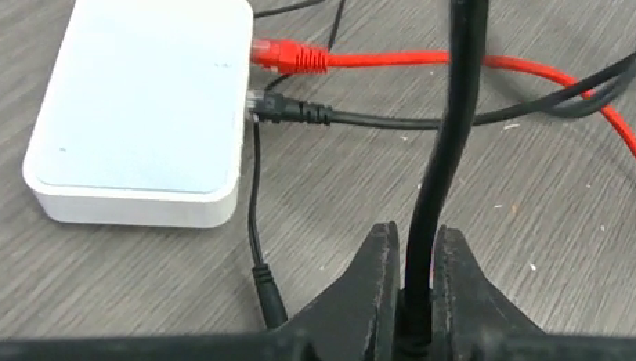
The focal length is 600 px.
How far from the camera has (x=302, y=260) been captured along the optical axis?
0.252 metres

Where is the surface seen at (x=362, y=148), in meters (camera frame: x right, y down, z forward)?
(0.022, -0.015, 0.281)

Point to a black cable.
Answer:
(463,42)

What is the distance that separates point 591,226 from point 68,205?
0.231 meters

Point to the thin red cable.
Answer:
(391, 57)

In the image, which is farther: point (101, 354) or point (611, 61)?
point (611, 61)

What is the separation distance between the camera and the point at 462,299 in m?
0.092

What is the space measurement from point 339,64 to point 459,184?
8.1cm

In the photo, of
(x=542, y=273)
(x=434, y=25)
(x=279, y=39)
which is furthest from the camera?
(x=434, y=25)

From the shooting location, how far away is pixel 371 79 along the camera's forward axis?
0.981 ft

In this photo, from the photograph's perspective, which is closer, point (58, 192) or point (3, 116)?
point (58, 192)

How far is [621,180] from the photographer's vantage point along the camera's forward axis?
0.301 m

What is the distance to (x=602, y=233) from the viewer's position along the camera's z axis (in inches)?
11.18

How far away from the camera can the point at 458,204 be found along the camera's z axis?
276 mm

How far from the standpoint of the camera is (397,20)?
319 mm

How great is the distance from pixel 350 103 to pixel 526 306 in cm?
12.6

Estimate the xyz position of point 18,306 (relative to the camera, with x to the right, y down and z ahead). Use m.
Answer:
(-0.102, 0.044, 0.229)

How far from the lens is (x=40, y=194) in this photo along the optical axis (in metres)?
0.223

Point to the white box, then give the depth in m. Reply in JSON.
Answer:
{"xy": [136, 97], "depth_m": 0.243}

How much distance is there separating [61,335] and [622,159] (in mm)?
276

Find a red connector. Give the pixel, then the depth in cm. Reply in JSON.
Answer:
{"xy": [284, 53], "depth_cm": 27.3}
